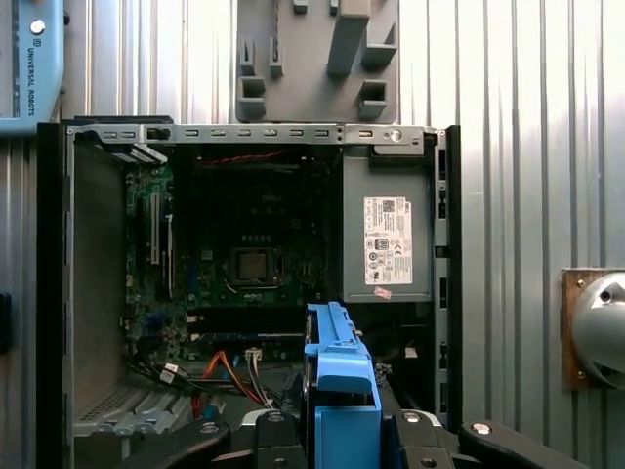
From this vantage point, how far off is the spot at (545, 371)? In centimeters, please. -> 50.9 centimeters
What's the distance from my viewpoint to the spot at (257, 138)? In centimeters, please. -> 32.6 centimeters
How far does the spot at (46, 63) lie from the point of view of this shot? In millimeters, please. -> 447 millimeters
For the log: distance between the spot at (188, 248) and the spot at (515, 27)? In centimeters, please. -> 51.6 centimeters
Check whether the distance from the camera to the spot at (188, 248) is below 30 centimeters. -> no
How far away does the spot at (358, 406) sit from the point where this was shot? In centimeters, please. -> 12.1 centimeters
